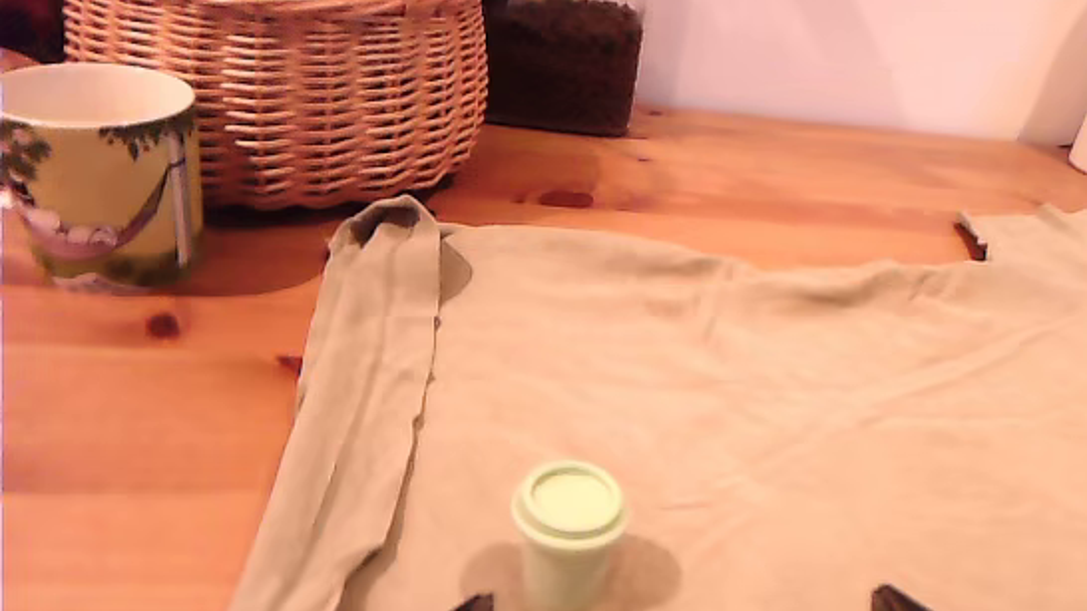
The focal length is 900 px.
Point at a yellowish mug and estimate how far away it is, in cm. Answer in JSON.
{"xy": [100, 144], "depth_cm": 36.0}
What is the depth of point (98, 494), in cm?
30.7
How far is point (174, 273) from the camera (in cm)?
41.8
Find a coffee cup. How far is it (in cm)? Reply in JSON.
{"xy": [568, 506], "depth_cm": 27.2}
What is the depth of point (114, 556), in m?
0.287
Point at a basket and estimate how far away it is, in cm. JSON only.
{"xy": [339, 94], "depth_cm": 44.8}
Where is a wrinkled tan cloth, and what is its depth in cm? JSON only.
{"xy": [948, 432], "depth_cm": 40.6}
